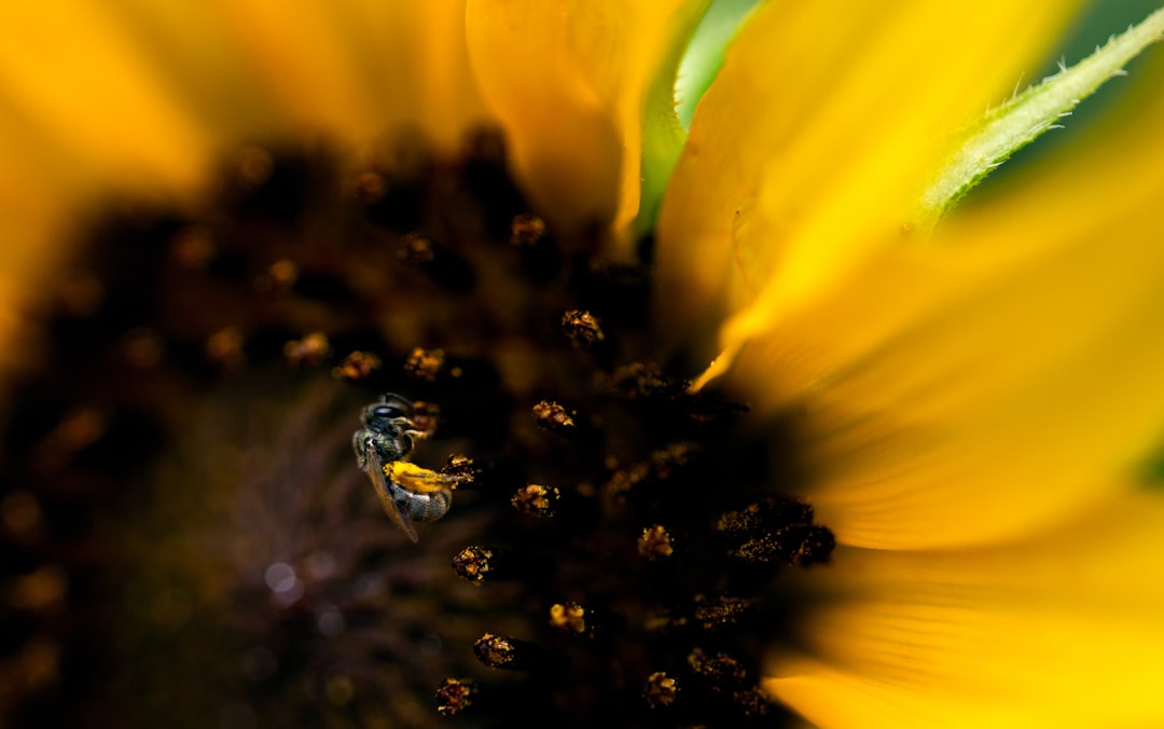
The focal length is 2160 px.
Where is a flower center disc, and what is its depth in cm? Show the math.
Pixel: (510, 403)
Edge pixels: (61, 298), (784, 618)
Size in pixels = sqrt((784 - 61)**2 + (618 - 298)**2) = 791 px
Real size ~ 3.9 cm
Distance from the camera = focal length * real size / size in pixels = 2160 * 3.9 / 791 = 10.6 cm
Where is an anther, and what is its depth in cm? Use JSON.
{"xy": [789, 546], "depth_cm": 9.3}
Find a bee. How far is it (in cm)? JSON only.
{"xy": [392, 467], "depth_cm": 9.7}
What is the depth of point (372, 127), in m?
0.114
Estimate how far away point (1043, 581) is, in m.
0.085
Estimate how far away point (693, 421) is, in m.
0.097
